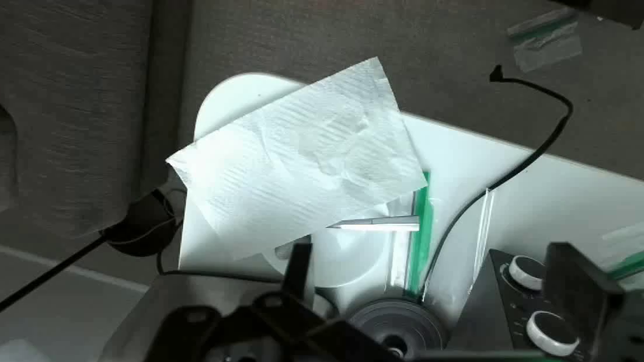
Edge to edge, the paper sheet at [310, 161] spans 16 centimetres.
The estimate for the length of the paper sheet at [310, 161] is 27 centimetres.
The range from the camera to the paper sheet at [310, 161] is 50 centimetres.
